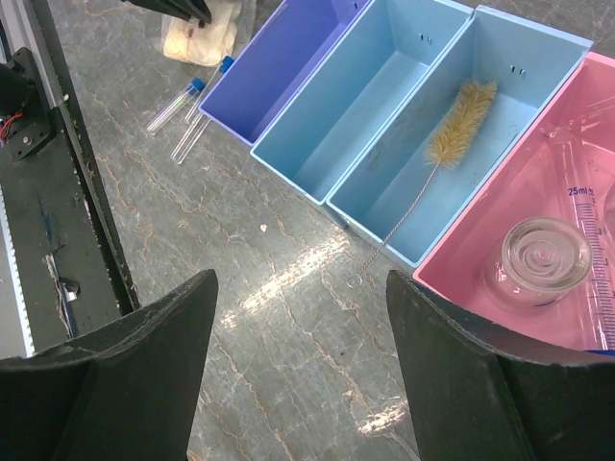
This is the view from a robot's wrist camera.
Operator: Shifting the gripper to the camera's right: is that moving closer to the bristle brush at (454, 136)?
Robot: yes
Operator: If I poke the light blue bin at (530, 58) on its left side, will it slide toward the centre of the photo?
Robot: no
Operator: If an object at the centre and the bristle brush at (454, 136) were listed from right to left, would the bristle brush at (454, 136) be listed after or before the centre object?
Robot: before
